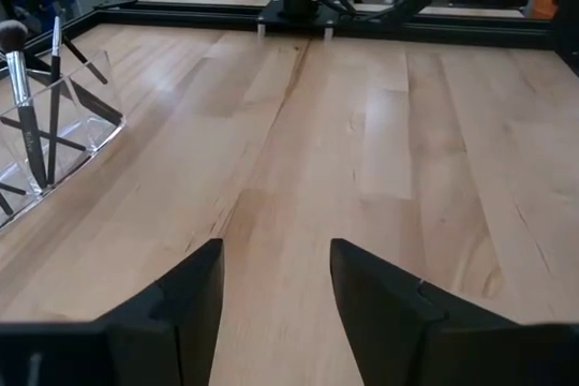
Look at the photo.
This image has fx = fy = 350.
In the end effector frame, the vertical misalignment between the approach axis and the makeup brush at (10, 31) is 86 millimetres up.
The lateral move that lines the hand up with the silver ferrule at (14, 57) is 203 millimetres to the left.
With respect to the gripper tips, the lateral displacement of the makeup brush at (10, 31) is 206 millimetres to the left.
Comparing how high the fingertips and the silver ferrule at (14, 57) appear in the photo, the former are lower.
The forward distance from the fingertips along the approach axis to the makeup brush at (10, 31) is 215 millimetres.
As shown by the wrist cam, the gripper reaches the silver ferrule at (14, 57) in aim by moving up.
